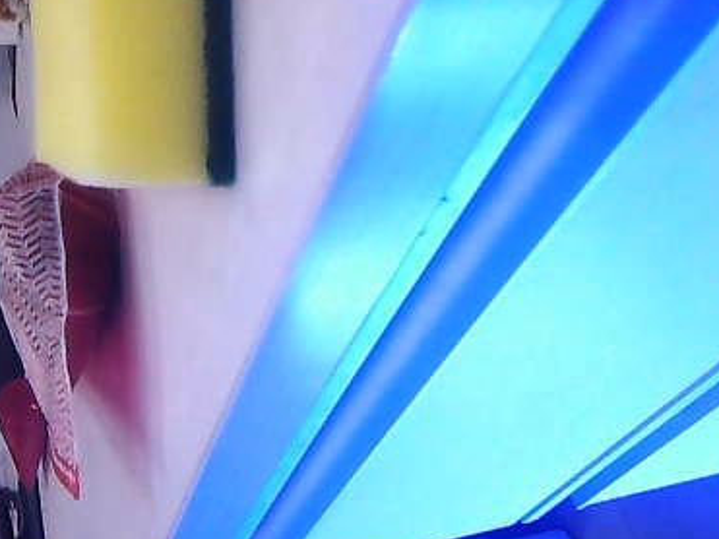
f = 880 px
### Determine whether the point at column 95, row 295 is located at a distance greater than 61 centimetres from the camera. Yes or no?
No.

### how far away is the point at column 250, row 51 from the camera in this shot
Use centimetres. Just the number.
17.3

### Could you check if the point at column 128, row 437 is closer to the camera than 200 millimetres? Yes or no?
No.

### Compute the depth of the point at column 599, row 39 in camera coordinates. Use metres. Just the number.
0.138

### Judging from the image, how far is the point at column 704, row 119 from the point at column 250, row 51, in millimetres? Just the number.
88

